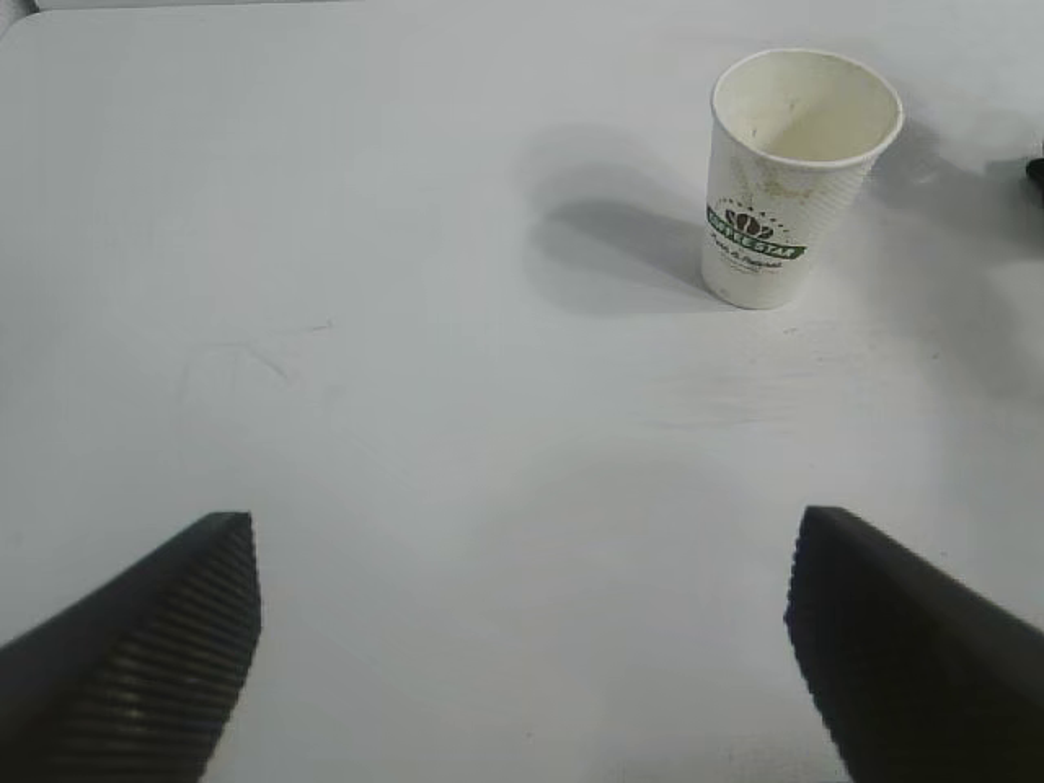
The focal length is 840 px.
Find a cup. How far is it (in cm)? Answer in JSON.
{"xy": [793, 172], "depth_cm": 36.9}
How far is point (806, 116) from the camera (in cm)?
42.1
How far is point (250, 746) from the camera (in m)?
0.34
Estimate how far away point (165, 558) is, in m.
0.10
